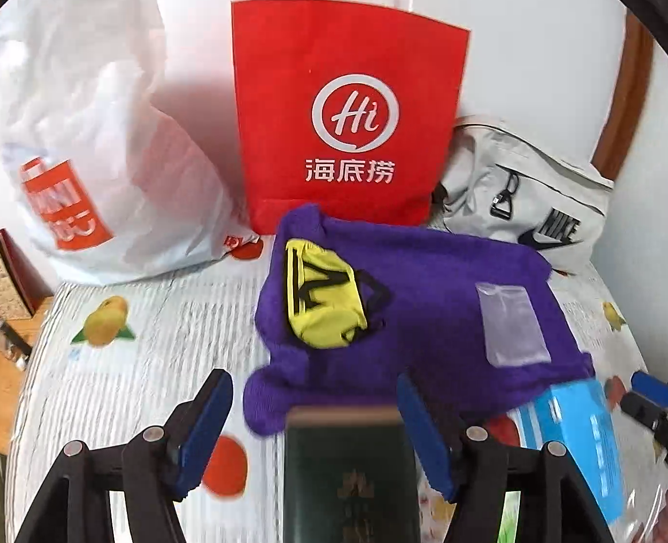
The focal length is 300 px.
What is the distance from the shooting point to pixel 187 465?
0.199 ft

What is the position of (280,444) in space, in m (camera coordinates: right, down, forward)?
(-0.040, 0.132, 0.198)

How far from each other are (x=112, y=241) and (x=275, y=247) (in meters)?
0.162

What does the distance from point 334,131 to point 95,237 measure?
249 millimetres

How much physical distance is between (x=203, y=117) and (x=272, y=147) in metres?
0.142

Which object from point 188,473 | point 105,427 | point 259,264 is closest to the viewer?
point 188,473

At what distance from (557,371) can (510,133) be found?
281 mm

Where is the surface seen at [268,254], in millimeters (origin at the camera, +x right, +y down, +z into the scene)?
(-75, -20, 337)

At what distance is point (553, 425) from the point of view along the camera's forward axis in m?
0.177

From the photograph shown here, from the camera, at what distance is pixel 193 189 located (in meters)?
0.258

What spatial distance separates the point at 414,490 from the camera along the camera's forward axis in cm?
13.4

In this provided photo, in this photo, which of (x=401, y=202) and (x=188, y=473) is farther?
(x=401, y=202)

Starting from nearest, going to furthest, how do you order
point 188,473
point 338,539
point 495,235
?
point 188,473 < point 338,539 < point 495,235

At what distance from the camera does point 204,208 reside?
0.281 meters

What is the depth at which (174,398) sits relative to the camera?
8.24 inches

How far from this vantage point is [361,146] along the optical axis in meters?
0.289

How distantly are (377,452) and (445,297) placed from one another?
0.208 meters

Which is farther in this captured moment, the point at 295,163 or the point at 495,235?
the point at 495,235

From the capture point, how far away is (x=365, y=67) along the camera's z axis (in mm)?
228

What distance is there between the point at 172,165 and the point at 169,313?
0.146 m

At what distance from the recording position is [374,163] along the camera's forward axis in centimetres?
30.6

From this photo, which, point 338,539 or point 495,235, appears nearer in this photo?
point 338,539

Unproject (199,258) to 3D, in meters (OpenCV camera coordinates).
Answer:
(-0.143, -0.016, 0.296)
